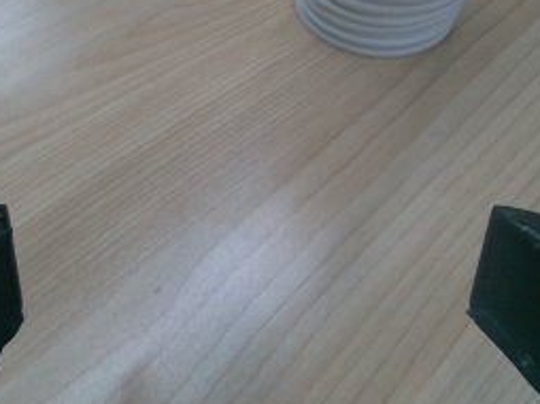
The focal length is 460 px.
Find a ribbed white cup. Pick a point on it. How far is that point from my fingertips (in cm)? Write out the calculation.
Where the fingertips would meet: pixel (258, 235), depth ≈ 11.2 cm
Ribbed white cup: pixel (383, 13), depth ≈ 18.0 cm
Ahead = object depth - fingertip depth = 18.0 - 11.2 = 6.8 cm
Right of the fingertips ≈ 5.5 cm
Down from the fingertips ≈ -8.6 cm
Total distance = √(ahead² + right² + down²) = √(6.8² + 5.5² + (-8.6)²) = 12.3 cm
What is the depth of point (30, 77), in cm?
19.9
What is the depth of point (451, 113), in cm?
18.1
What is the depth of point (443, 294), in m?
0.147
